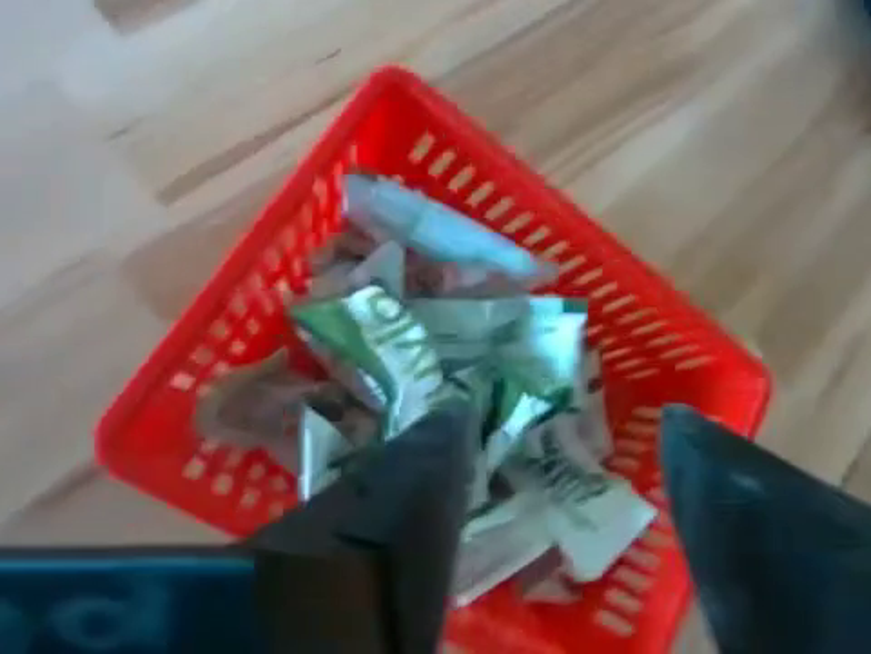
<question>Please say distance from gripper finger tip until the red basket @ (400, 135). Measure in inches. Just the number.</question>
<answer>4.0</answer>
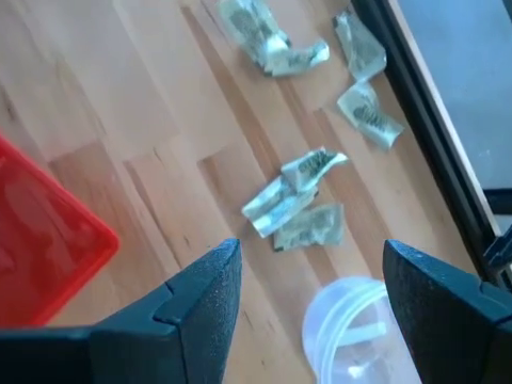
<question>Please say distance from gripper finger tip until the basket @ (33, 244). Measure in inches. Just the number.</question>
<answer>8.7</answer>
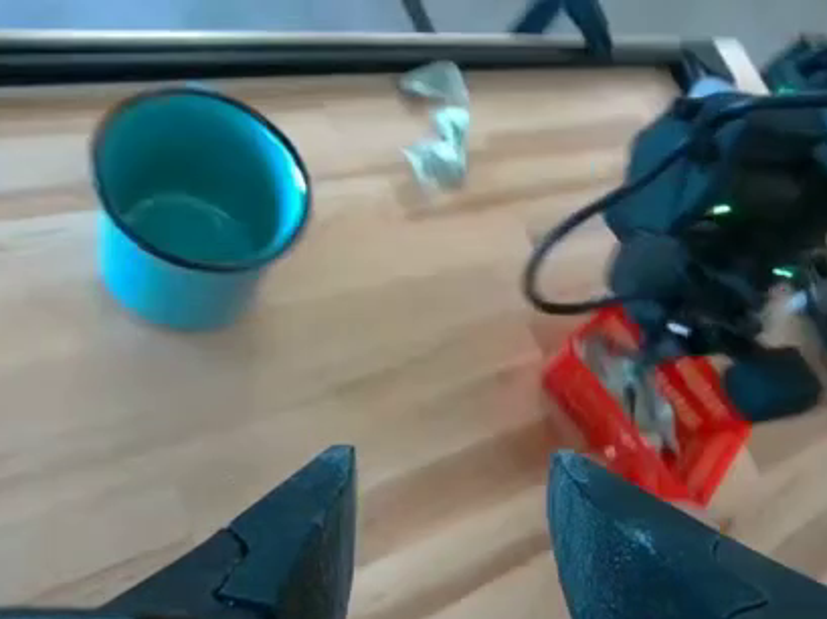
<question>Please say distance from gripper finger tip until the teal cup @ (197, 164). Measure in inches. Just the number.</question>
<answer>13.7</answer>
